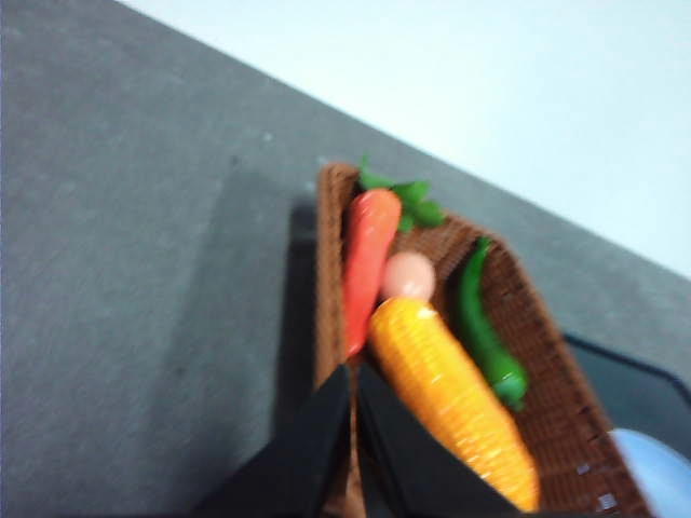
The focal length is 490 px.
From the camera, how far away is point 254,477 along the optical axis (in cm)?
7.5

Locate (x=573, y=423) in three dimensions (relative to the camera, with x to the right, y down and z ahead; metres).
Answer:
(0.139, 0.104, 0.311)

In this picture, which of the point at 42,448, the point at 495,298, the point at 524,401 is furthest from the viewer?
the point at 495,298

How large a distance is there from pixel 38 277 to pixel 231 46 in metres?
0.502

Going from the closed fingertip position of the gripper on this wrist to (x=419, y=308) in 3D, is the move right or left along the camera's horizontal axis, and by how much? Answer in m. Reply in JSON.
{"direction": "right", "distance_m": 0.040}

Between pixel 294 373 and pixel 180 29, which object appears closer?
pixel 294 373

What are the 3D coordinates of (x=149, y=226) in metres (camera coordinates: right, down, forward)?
(-0.138, -0.023, 0.334)

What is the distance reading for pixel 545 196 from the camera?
85.2 cm

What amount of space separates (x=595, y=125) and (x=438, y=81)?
266 millimetres

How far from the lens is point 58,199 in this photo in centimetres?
31.0

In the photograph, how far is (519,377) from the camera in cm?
32.6

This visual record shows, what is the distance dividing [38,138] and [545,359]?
391 millimetres

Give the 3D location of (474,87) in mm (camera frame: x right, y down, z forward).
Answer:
(177, -252, 721)

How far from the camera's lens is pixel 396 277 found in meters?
0.353

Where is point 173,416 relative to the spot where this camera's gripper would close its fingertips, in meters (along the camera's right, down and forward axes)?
(-0.089, 0.047, 0.116)

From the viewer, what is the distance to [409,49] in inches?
26.79

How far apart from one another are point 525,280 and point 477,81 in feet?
1.349

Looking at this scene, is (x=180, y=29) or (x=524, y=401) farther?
(x=180, y=29)

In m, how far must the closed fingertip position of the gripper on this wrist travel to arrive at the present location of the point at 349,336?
0.181

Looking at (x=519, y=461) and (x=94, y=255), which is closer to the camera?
(x=519, y=461)

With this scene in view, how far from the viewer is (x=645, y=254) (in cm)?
94.9

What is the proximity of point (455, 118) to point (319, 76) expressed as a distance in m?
0.215

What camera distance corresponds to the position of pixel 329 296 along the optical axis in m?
0.259

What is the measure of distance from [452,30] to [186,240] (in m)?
0.509

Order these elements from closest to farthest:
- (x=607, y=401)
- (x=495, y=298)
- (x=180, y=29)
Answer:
(x=495, y=298)
(x=607, y=401)
(x=180, y=29)

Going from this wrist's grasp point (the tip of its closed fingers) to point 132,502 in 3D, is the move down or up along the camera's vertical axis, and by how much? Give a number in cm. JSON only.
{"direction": "down", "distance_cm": 7.1}

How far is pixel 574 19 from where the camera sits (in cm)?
67.1
